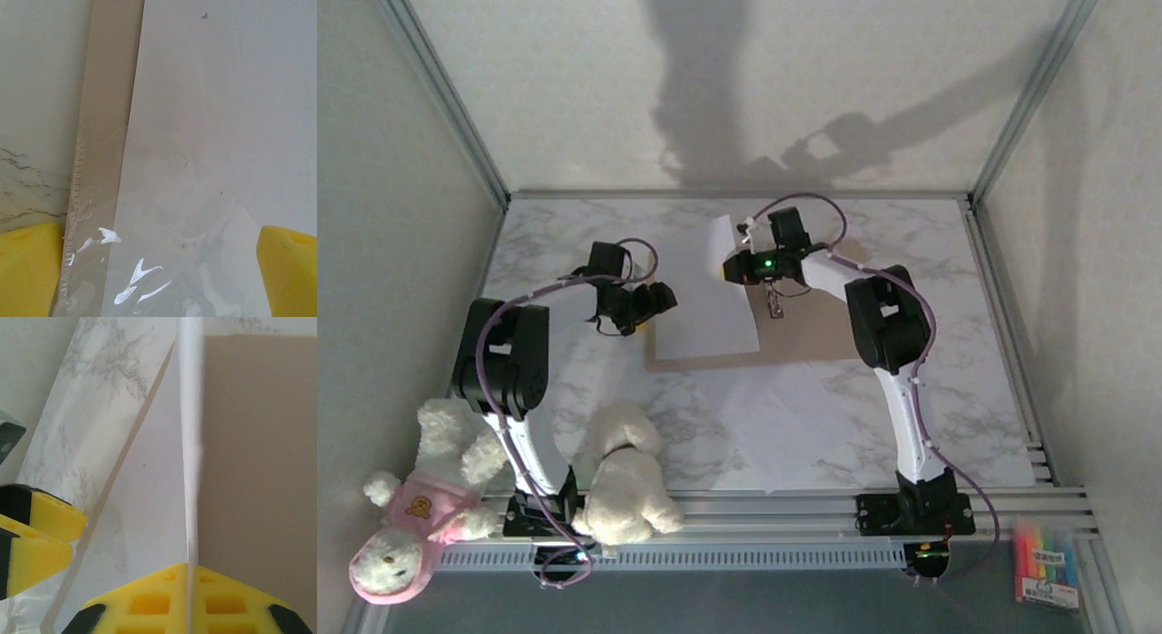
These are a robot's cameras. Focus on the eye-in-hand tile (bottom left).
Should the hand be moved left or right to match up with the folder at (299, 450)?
Right.
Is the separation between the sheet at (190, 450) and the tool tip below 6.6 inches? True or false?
True.
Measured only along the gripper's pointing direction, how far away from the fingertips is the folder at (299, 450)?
43 millimeters.
